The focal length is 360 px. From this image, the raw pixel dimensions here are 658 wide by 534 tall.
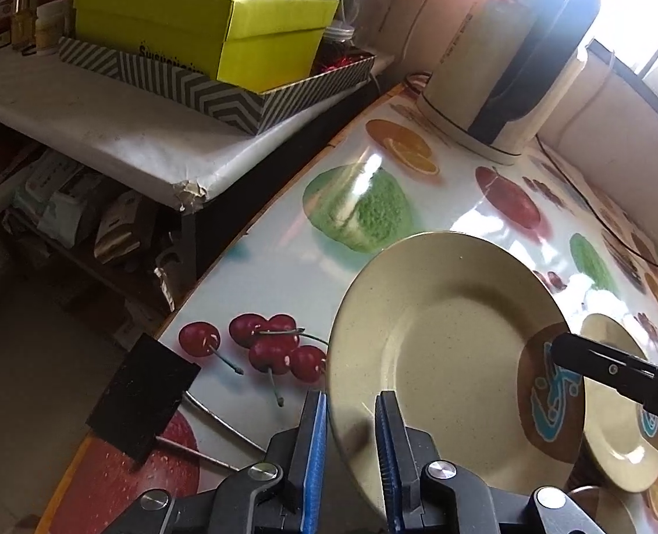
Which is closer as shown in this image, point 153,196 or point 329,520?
point 329,520

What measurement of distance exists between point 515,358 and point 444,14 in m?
0.542

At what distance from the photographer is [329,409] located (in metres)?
0.112

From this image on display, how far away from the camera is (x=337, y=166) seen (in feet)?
0.843

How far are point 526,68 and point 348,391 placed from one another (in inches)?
11.49

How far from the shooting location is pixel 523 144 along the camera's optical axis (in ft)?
1.174

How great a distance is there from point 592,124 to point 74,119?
0.708 meters

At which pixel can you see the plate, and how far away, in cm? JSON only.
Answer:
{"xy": [442, 351], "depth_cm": 14.5}

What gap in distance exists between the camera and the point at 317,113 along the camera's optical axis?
13.02 inches

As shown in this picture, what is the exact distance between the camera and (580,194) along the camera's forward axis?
0.429 meters

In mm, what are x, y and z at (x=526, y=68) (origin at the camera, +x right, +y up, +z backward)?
(161, 175, -235)

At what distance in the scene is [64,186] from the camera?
1.413 ft

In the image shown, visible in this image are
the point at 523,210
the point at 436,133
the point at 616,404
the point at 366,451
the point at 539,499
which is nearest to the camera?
the point at 539,499

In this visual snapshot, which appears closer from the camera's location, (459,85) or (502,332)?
(502,332)

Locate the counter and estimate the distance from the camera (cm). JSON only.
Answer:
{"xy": [280, 269], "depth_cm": 18.7}

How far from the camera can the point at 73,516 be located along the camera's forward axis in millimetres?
87

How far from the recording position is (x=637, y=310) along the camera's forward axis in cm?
30.0

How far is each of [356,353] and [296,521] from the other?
0.237 feet

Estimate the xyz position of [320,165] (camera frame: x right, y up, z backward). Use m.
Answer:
(-0.006, 0.074, -0.253)
